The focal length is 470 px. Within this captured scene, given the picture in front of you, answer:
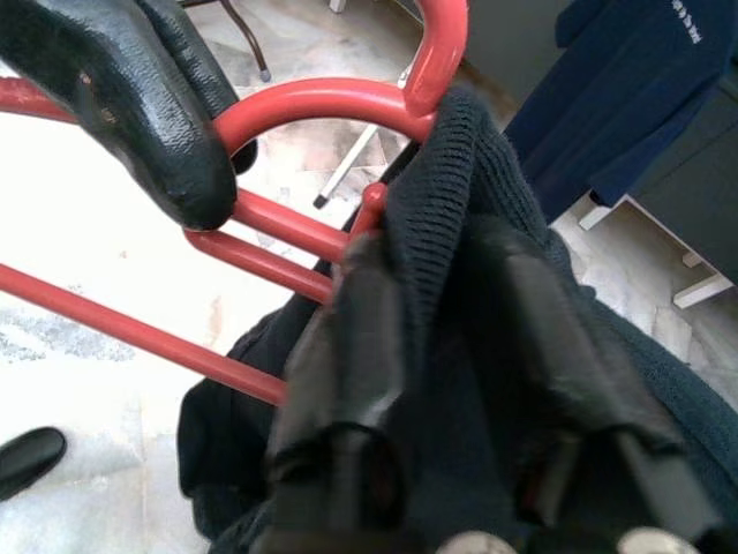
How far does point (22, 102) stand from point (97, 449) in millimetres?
740

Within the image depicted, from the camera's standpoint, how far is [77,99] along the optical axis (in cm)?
8.2

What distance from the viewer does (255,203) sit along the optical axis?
9.7 centimetres

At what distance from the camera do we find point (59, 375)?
71.3cm

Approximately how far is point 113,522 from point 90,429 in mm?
136

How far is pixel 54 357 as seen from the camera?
722 millimetres

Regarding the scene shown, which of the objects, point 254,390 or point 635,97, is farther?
point 635,97

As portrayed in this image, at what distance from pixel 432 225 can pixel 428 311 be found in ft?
0.044

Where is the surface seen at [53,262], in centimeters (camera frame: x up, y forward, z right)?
(1.2, 79.1, -53.9)

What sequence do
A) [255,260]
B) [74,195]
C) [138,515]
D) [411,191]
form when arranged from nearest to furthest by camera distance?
1. [411,191]
2. [255,260]
3. [138,515]
4. [74,195]

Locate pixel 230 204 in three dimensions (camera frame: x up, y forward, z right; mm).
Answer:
(13, 91, -27)

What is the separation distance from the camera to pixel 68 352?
2.403 ft

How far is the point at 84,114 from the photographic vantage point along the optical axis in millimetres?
83

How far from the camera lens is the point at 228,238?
0.104 metres

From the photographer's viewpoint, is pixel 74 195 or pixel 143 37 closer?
pixel 143 37

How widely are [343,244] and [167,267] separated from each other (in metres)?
0.839

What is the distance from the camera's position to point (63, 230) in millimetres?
825
